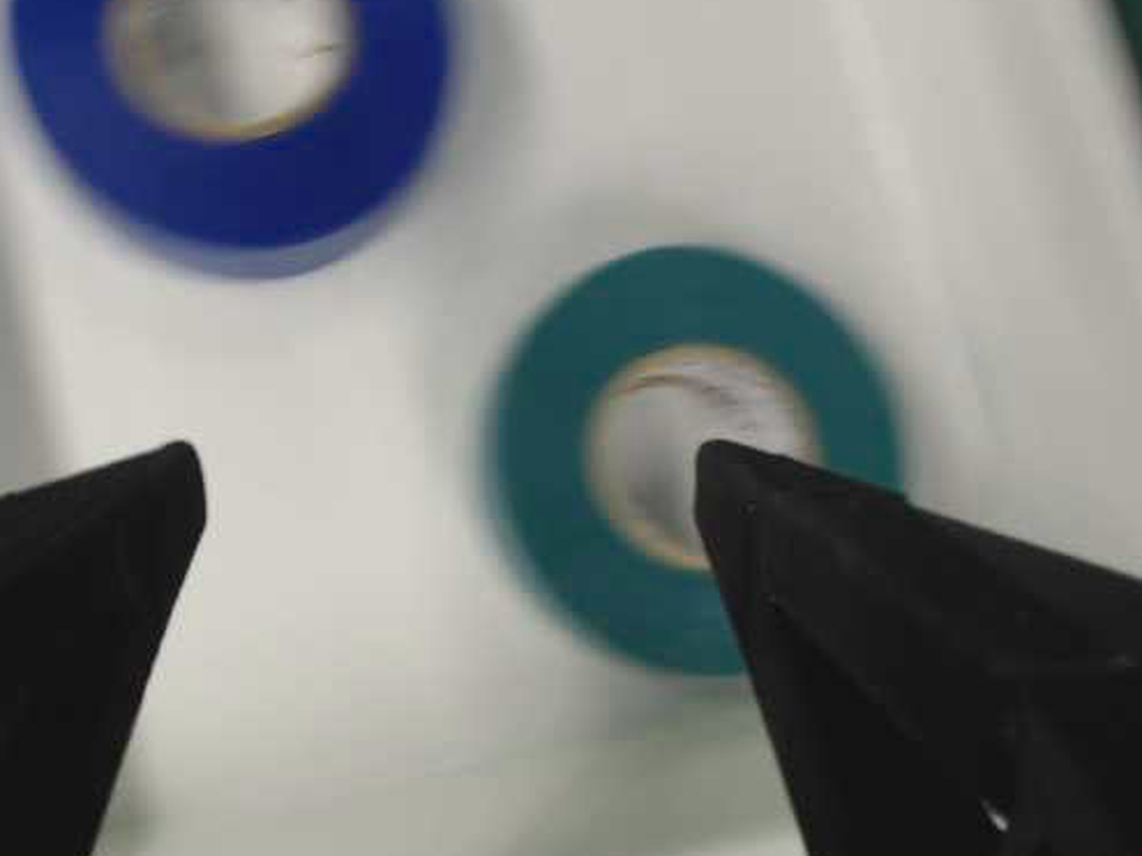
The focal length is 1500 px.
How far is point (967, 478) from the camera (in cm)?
26.7
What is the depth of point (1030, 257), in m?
0.261
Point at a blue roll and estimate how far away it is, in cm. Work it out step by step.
Pixel: (289, 188)
Edge pixels: (14, 53), (446, 53)
Apparent span = 446 - 14 = 432 px
Actual span ~ 6.9 cm
Distance from the camera = focal length * actual span / apparent span = 1500 * 6.9 / 432 = 24.0 cm
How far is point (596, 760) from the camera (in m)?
0.246
